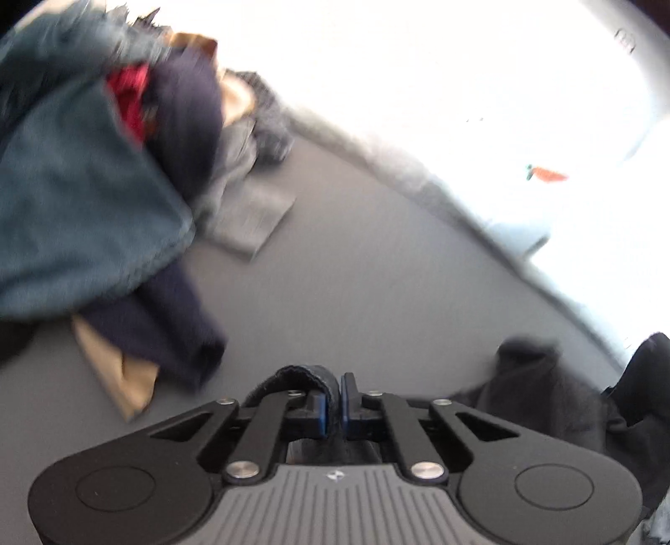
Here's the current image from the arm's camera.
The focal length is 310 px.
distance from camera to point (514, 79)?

Approximately 10.1 inches.

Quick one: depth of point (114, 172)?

The camera is 7.8 inches from point (114, 172).

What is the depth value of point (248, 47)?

14.3 inches.

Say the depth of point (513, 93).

Roughly 10.7 inches.

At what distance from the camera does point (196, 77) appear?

Around 9.6 inches.

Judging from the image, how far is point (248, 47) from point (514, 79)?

It comes to 15.9 inches.

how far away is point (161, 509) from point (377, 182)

~17.7 inches

